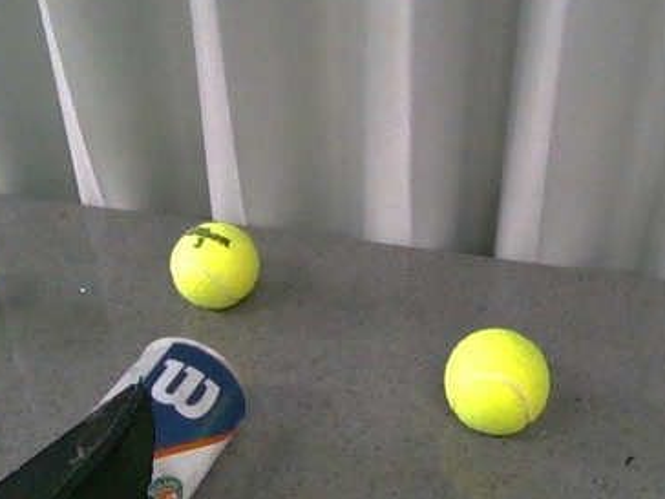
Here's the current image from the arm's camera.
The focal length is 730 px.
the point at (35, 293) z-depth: 62.9 cm
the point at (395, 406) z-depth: 50.1 cm
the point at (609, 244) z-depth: 64.8 cm
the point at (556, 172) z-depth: 60.0 cm
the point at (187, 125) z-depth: 71.1 cm
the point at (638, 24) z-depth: 53.7 cm
